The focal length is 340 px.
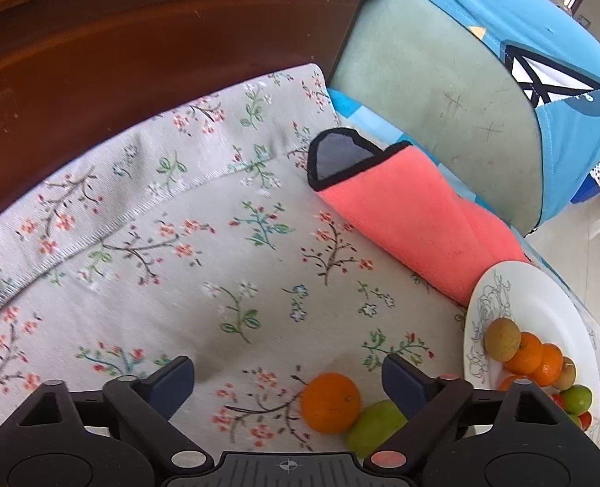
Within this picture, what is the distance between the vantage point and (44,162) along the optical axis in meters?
0.17

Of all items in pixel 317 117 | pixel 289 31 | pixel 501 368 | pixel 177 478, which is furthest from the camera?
pixel 317 117

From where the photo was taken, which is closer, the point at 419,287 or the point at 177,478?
the point at 177,478

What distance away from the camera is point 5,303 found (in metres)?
0.15

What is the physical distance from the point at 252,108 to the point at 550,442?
11.08 inches

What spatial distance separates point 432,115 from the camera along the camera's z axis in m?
0.36

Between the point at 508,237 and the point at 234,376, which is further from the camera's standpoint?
the point at 508,237

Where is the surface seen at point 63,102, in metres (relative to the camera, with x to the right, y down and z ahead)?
(-0.139, -0.089, 0.156)

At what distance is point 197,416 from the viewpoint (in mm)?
148

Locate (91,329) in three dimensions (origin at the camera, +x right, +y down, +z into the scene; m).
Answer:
(-0.113, 0.044, 0.157)

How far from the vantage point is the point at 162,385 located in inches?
4.09

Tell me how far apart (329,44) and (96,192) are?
0.29m

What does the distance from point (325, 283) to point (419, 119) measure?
266mm

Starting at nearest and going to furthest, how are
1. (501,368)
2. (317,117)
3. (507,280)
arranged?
(501,368), (507,280), (317,117)

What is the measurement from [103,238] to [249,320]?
108 mm

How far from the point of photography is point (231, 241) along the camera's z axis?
214mm

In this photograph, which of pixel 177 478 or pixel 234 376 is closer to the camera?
pixel 177 478

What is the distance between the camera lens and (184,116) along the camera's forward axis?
0.23 meters

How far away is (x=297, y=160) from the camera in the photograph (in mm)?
288

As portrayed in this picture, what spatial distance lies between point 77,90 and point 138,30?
0.05 metres

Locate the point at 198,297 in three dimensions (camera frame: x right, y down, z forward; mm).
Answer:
(-57, 30, 185)

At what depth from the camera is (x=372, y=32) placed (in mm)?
345

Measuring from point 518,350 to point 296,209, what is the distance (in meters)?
0.19
